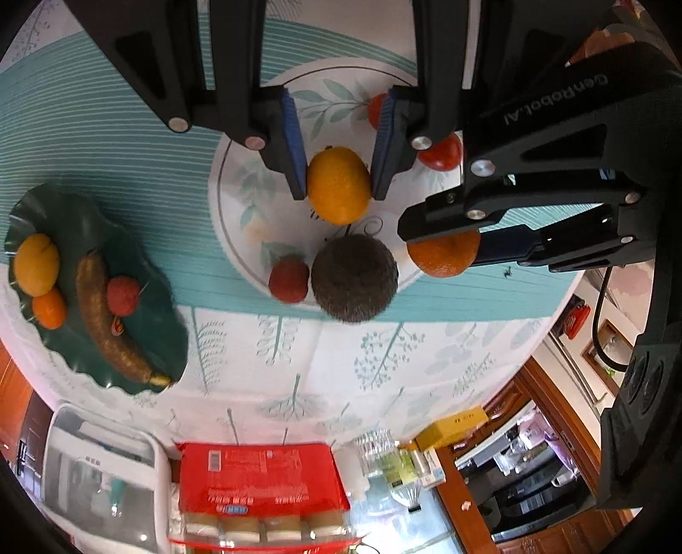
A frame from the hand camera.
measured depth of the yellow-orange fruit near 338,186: 105 mm
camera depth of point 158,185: 143 mm
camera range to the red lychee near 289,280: 176 mm
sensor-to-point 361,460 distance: 391 mm
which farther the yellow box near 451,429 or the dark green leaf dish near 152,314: The yellow box
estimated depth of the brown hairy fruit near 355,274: 157 mm
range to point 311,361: 265 mm
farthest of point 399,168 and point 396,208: Point 396,208
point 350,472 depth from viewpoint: 397 mm
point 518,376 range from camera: 1028 mm
